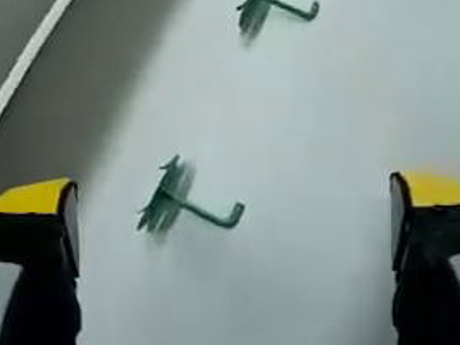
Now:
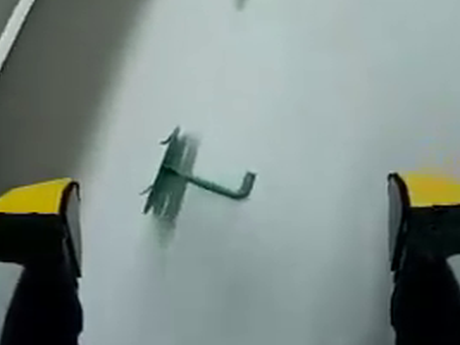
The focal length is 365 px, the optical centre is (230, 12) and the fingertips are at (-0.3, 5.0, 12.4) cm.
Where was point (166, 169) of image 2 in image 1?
[162, 193]
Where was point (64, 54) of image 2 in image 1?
[79, 77]
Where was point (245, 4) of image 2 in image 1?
[253, 45]
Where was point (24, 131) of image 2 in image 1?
[34, 147]
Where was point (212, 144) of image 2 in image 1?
[208, 171]
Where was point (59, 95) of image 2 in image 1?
[71, 115]
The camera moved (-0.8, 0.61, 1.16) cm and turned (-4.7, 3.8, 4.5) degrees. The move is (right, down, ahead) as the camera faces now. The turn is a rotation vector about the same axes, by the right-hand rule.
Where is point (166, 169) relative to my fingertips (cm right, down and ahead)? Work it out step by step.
Same point in image 1: (162, 193)
Lens distortion: too large to triangulate
Depth by eye ≈ 16.3 cm
Right of the camera ≈ -3.1 cm
Down from the camera ≈ 7.6 cm
From the fingertips = (right, down, depth) - fingertips = (-3.1, 7.6, 16.3) - (-0.3, 5.0, 12.4) = (-2.8, 2.6, 3.9) cm
Between the fingers? no
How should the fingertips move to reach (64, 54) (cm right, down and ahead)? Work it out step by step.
Same point in image 1: (79, 77)
Lens distortion: too large to triangulate
Depth by eye ≈ 20.7 cm
Right of the camera ≈ -10.2 cm
Down from the camera ≈ 2.6 cm
From the fingertips = (right, down, depth) - fingertips = (-10.2, 2.6, 20.7) - (-0.3, 5.0, 12.4) = (-9.9, -2.4, 8.3) cm
Between the fingers? no
